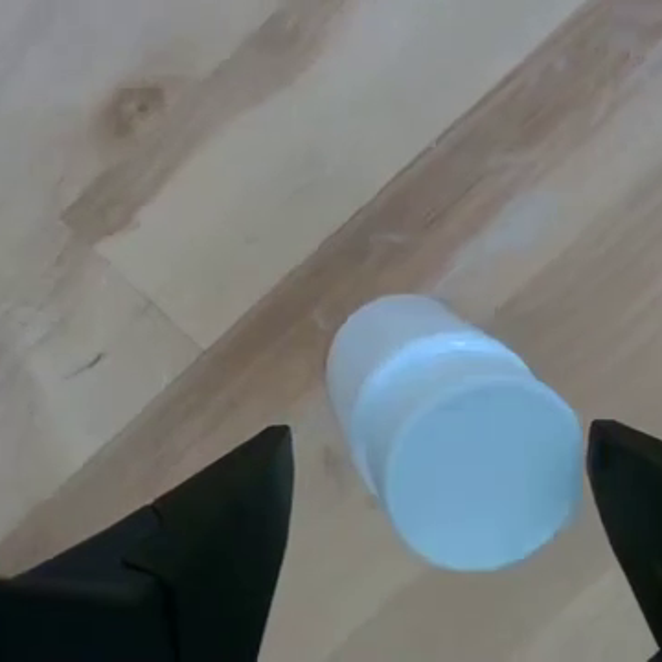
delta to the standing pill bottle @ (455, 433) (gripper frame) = 0.002m right / 0.008m up / 0.011m back
